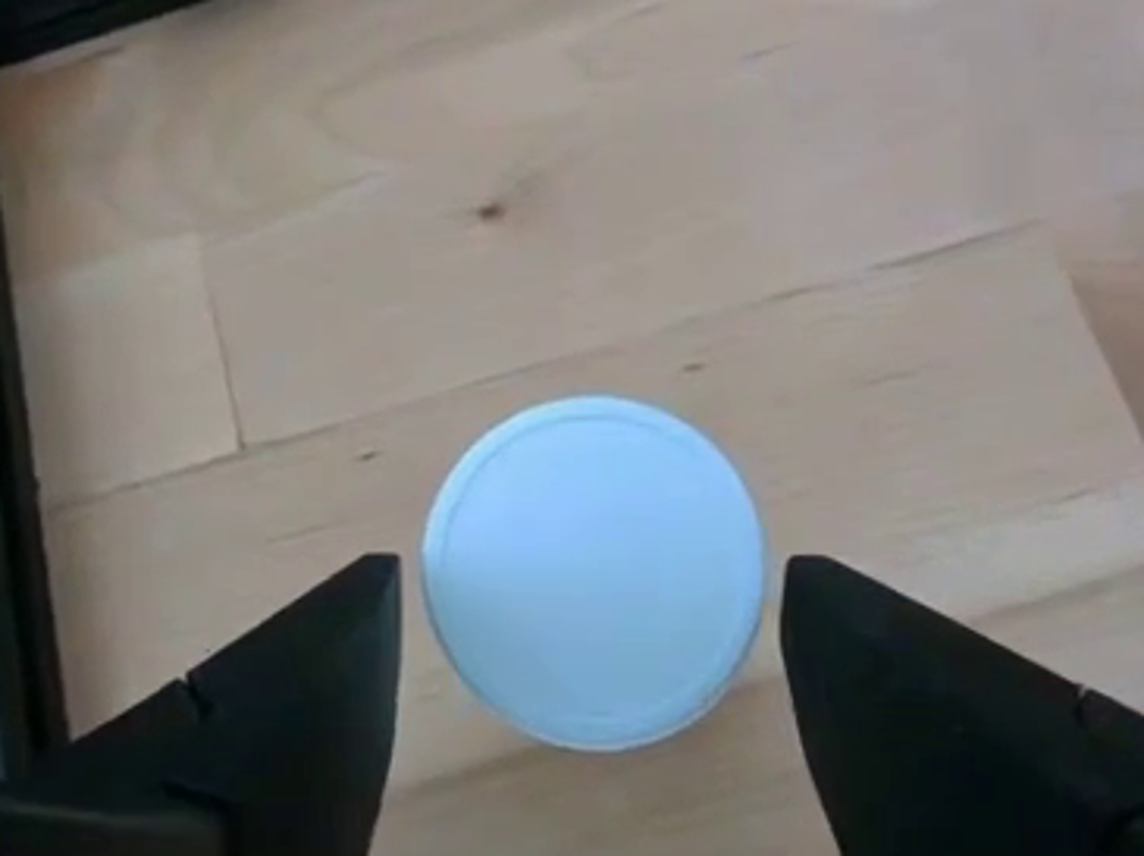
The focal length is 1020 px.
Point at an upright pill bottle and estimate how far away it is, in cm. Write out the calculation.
Location: (590, 572)
Endpoints: (592, 396), (592, 750)
Apparent size = 750 - 396 = 354 px
Physical size ~ 3.6 cm
Depth = focal length * physical size / apparent size = 1020 * 3.6 / 354 = 10.4 cm
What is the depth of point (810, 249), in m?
0.182
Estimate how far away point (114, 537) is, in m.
0.182
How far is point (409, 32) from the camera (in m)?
0.203
